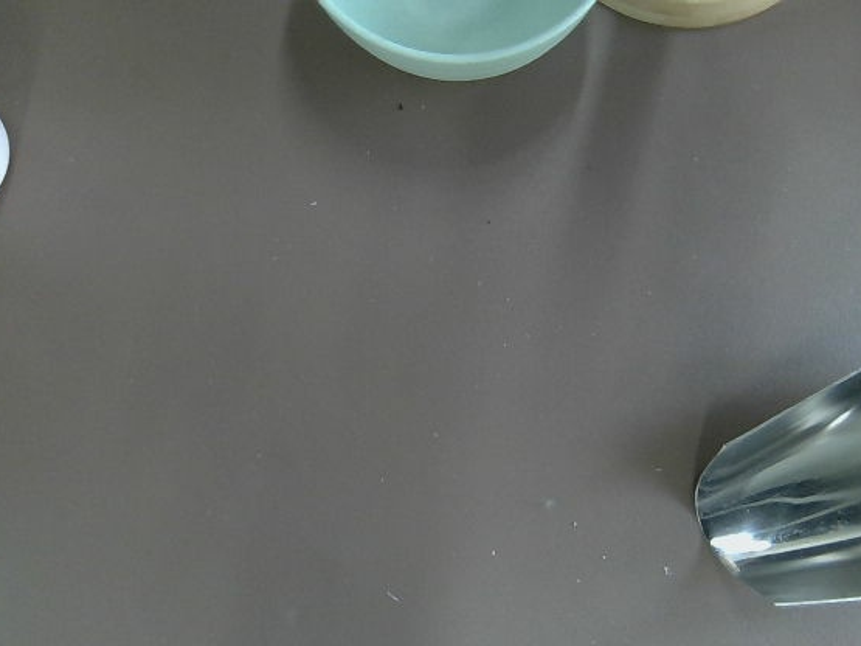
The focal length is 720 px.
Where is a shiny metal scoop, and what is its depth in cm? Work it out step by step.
Location: (841, 500)
Edge pixels: (831, 385), (849, 600)
Span in pixels = √((849 − 831)² + (600 − 385)²) = 216 px
Real span ≈ 9.0 cm
Distance from the camera = focal length × real span / span in pixels = 720 × 9.0 / 216 = 30.0 cm
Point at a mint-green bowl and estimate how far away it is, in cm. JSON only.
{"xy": [444, 39], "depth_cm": 31.6}
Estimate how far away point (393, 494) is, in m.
0.312
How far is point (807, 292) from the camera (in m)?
0.319
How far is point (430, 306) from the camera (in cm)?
31.7
